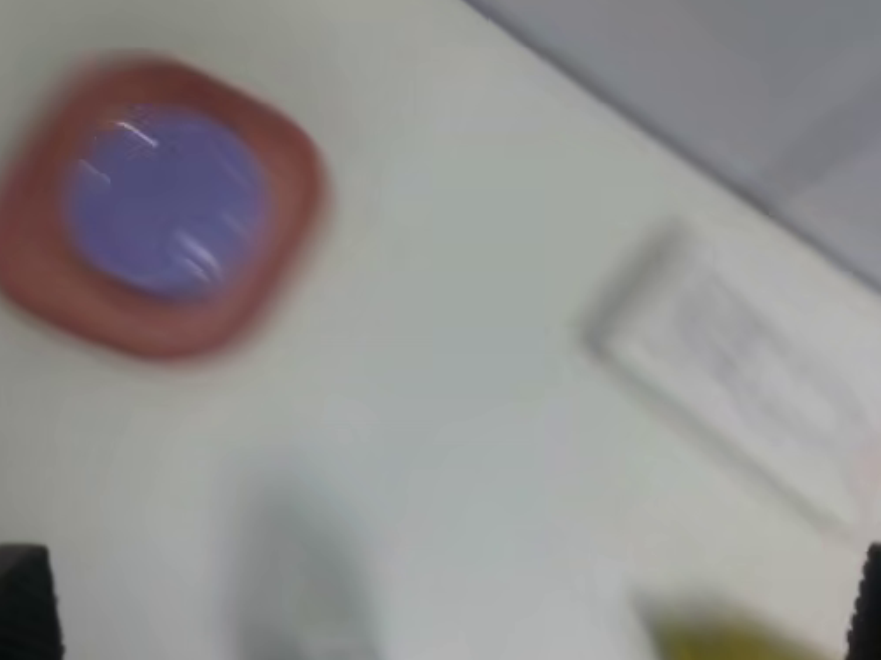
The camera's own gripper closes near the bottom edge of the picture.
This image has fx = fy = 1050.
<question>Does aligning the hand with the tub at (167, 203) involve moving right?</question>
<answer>no</answer>
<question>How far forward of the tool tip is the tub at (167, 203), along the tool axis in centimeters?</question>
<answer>34.7cm</answer>
